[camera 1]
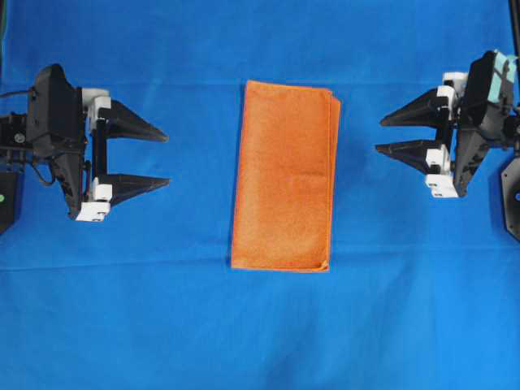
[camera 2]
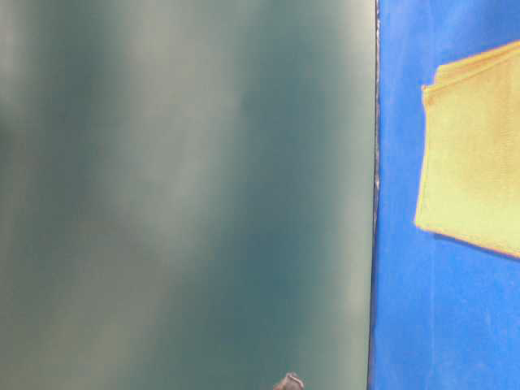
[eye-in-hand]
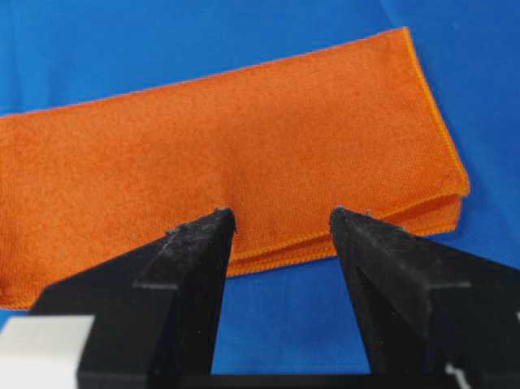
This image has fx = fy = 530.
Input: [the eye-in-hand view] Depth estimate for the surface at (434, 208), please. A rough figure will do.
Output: 12 inches.
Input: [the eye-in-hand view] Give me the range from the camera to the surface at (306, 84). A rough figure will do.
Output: 14 inches.
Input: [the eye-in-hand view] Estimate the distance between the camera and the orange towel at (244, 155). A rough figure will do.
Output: 13 inches.
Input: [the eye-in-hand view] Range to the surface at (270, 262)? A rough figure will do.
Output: 12 inches.
